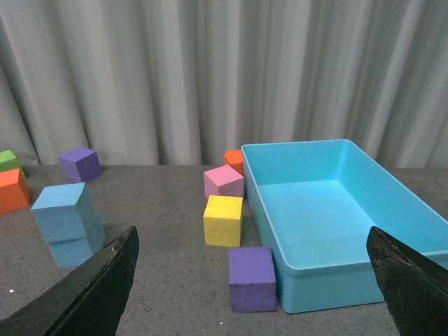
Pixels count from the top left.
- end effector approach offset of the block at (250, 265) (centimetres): 17.6
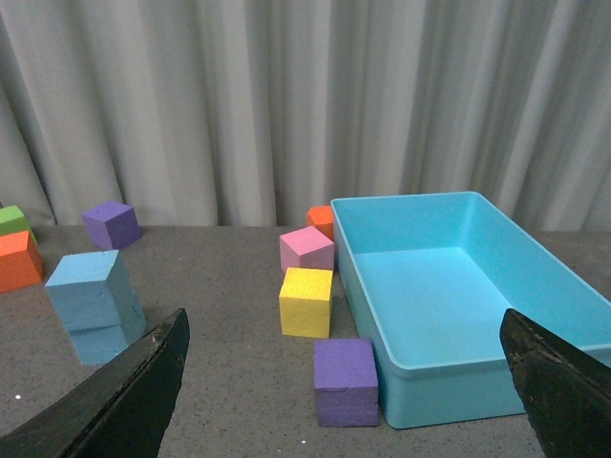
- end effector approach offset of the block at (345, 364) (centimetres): 17.4
